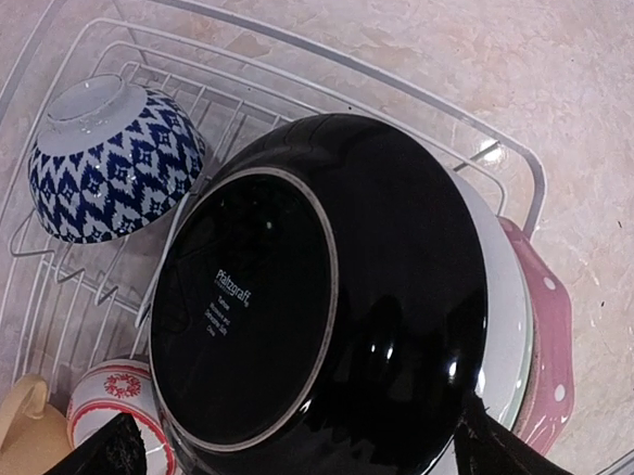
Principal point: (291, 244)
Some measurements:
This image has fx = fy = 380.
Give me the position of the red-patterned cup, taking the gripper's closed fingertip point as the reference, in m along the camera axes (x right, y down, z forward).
-0.117, 0.055, 0.130
